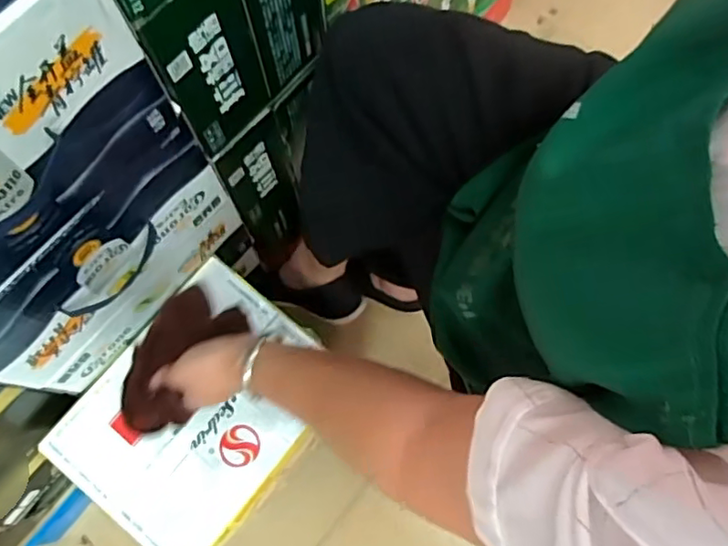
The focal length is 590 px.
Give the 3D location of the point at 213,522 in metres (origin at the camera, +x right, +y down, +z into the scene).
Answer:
(-0.162, 0.268, 0.638)

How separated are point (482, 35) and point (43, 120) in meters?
0.354

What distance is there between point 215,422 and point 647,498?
1.926ft

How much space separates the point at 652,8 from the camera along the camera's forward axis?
1.247m

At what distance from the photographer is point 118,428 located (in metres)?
0.666

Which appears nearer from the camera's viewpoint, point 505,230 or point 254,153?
point 505,230

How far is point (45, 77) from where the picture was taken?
340mm

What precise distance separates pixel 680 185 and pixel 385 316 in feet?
3.033

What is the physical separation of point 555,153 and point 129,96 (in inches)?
12.02

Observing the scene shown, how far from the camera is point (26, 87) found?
33.5 centimetres

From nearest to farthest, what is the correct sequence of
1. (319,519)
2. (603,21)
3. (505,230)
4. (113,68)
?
(113,68), (505,230), (319,519), (603,21)

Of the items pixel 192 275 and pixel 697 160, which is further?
pixel 192 275

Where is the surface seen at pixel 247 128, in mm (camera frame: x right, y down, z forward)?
(-119, -148, 607)

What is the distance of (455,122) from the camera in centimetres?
51.2

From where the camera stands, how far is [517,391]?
0.241m

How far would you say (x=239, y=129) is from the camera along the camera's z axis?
60.1 centimetres

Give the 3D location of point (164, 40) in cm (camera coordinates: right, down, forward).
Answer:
(-14.4, -16.8, 42.9)

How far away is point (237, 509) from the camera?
2.125ft

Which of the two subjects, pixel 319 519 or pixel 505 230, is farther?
pixel 319 519

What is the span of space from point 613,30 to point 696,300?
1297 millimetres

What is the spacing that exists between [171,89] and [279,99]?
0.170m

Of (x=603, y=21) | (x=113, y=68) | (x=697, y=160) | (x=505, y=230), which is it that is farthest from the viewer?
(x=603, y=21)

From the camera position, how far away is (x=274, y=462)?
0.656 m
